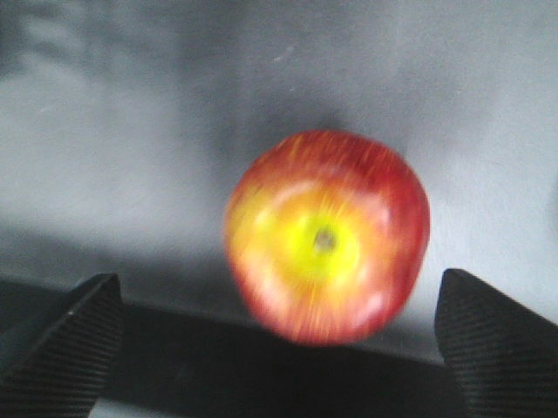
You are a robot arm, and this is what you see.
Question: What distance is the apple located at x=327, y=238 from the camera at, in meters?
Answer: 0.132 m, roughly.

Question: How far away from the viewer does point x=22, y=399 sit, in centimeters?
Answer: Approximately 7.5 cm.

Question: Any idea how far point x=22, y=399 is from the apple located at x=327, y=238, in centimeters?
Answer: I'd say 8.5 cm.

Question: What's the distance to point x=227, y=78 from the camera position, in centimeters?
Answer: About 18.2 cm.

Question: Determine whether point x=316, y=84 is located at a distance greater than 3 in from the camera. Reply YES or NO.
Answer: YES

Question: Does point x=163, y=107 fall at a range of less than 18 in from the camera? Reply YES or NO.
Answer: YES

